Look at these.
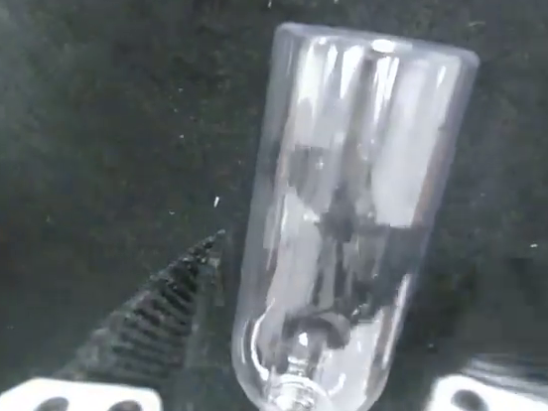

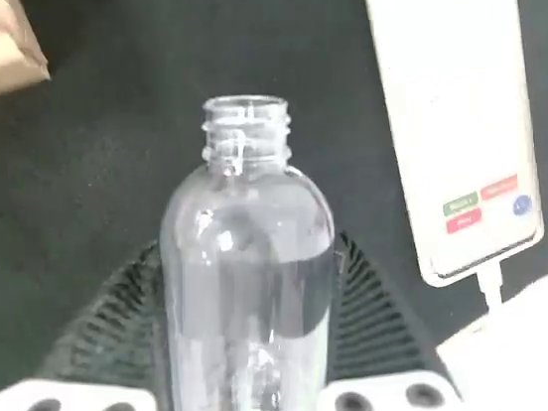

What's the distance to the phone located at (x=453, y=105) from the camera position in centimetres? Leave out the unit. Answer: 22.0
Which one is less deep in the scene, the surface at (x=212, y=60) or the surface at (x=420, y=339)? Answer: surface at (x=420, y=339)
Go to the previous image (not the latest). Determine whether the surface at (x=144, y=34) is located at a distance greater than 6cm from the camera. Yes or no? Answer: yes
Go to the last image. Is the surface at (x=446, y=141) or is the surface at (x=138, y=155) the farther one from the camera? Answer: surface at (x=446, y=141)
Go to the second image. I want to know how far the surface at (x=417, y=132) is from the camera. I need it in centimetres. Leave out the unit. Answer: 21.8
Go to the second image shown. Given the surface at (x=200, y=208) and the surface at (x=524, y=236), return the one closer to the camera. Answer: surface at (x=200, y=208)
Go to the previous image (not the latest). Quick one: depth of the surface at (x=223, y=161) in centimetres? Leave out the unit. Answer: 12.2
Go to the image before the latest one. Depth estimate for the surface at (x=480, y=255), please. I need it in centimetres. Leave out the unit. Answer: 13.0
